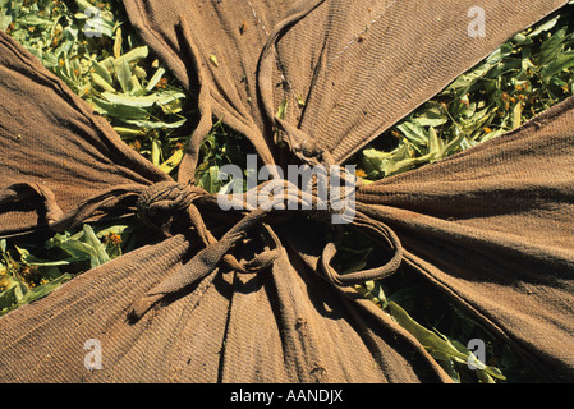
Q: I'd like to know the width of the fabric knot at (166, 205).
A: 4.2 centimetres
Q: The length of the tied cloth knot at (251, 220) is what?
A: 21.3 centimetres
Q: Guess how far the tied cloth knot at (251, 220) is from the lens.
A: 62.3 centimetres
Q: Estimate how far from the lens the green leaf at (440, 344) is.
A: 64.1 centimetres
